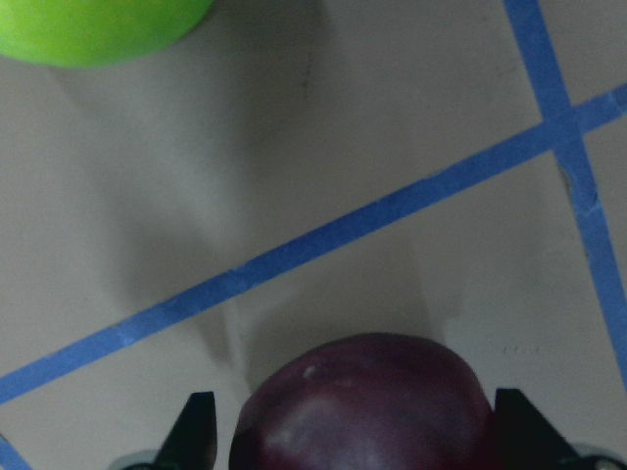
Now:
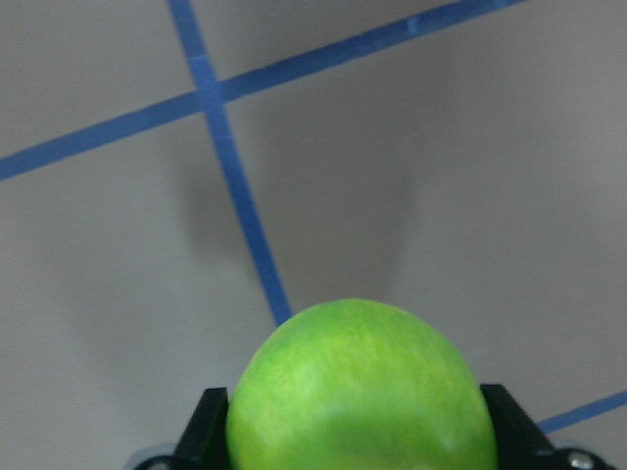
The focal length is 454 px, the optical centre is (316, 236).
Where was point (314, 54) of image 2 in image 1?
out of view
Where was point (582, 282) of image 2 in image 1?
out of view
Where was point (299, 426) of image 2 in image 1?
out of view
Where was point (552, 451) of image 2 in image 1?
on the gripper
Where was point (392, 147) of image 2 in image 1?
out of view
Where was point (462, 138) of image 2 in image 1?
out of view
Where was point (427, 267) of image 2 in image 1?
out of view
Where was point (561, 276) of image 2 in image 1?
out of view
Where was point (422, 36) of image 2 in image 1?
out of view
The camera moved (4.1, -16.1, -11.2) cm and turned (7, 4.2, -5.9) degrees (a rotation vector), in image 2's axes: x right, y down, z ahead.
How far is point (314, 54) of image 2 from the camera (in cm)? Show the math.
Same point in image 1: out of view, so can't triangulate
Depth by eye: about 21.6 cm
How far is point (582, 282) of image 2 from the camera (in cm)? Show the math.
Same point in image 1: out of view, so can't triangulate
Depth by eye: about 25.4 cm
